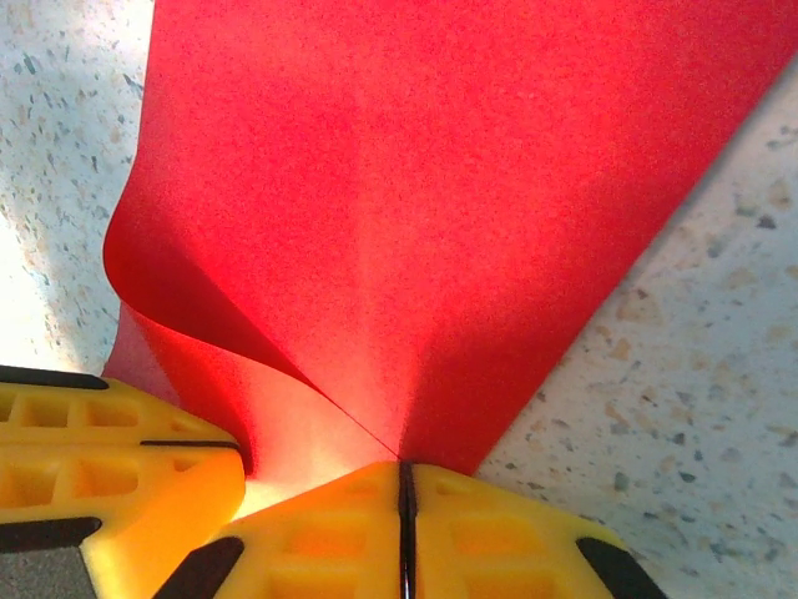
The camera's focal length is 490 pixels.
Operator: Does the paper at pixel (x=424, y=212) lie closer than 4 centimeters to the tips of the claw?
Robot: no
